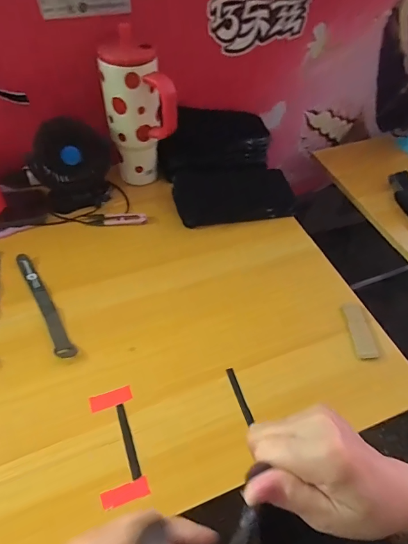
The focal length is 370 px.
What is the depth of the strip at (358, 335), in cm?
49.9
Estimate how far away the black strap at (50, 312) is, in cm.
51.3
